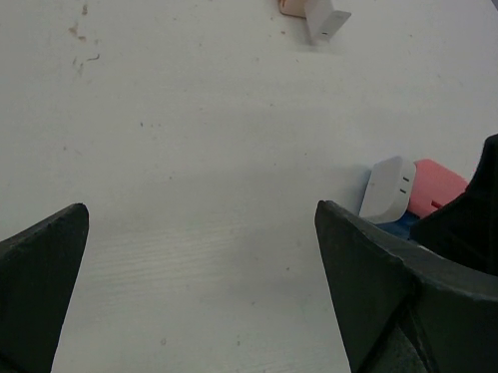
<question>Distance, please: fingertips to the white adapter at column 384, row 203. A rough figure will do.</question>
<answer>28 cm.</answer>
